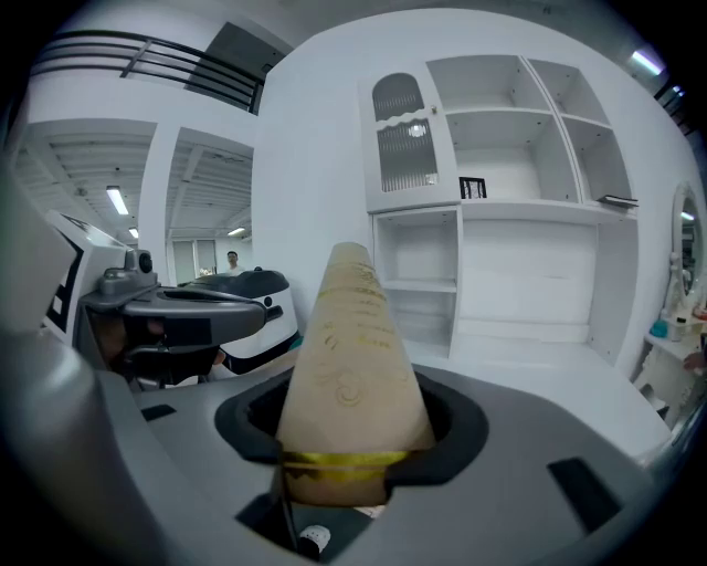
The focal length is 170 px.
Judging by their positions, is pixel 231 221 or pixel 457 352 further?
pixel 231 221

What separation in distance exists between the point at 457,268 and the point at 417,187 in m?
0.27

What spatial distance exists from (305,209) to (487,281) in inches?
43.91

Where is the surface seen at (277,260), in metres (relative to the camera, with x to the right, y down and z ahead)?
(-0.611, -0.158, 1.274)

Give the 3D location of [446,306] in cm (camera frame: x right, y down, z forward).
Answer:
(41.8, 12.0, 68.7)

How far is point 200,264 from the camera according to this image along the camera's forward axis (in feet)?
15.34

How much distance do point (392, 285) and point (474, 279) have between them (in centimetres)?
39.2

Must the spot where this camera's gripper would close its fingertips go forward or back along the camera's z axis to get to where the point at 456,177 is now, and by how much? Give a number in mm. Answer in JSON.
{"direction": "forward", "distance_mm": 285}

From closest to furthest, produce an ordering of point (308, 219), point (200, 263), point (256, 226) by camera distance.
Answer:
point (308, 219)
point (256, 226)
point (200, 263)

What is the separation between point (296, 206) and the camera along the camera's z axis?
1.10 metres

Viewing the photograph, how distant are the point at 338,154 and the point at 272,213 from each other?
2.401 feet

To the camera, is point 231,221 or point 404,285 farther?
point 231,221

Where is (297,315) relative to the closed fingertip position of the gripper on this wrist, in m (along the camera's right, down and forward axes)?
(-0.420, 0.220, 1.117)

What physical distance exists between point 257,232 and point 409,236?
53.09 inches

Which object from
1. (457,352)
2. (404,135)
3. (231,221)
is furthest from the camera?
(231,221)

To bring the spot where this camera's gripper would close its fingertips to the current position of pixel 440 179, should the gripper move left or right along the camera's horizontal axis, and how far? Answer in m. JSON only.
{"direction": "right", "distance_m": 0.262}

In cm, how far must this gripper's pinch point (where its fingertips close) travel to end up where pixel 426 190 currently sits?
51.6

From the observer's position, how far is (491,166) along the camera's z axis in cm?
50.1

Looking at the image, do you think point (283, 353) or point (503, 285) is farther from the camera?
point (283, 353)

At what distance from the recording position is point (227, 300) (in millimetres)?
129

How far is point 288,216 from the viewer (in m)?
1.15

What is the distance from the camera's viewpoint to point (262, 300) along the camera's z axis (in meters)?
0.79

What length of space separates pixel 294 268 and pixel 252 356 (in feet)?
2.18

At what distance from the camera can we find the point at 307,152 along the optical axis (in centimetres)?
98.6

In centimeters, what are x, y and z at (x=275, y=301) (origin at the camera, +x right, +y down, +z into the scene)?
(-42.9, 11.7, 86.6)

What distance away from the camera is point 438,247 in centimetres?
67.4

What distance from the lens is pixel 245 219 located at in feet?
12.54
